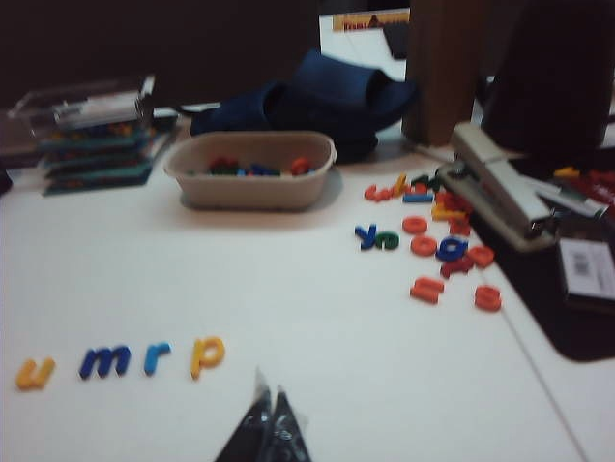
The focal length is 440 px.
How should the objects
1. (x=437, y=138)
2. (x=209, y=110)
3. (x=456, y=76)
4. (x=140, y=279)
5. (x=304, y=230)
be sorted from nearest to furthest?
(x=140, y=279), (x=304, y=230), (x=456, y=76), (x=437, y=138), (x=209, y=110)

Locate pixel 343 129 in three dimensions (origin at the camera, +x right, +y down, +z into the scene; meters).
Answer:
(0.043, -0.122, 0.526)

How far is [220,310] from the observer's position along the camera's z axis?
1.219 ft

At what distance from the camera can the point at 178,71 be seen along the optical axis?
0.673m

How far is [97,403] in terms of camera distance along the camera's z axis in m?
0.310

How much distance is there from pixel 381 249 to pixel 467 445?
0.191 meters

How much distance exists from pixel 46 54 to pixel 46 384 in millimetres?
527

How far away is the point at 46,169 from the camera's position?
1.954 ft

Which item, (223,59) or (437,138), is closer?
(437,138)

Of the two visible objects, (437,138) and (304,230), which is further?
(437,138)

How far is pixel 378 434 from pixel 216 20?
58.4 centimetres

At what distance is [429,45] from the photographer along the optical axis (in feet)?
1.670

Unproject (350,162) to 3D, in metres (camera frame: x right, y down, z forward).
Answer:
(0.055, -0.088, 0.562)

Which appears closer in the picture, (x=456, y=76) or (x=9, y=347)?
(x=9, y=347)

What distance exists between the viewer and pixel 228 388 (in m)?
0.310

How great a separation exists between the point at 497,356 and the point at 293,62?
526mm

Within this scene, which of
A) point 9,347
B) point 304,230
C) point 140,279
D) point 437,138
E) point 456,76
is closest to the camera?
point 9,347

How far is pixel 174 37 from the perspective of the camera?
2.109ft

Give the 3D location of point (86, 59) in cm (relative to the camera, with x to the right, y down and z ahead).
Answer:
(-32.7, -25.3, 65.7)

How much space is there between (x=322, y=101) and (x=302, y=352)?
1.005 feet

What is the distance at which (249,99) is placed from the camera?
587mm

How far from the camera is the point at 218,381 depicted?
1.035 ft

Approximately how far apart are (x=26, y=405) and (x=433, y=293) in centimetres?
31.3
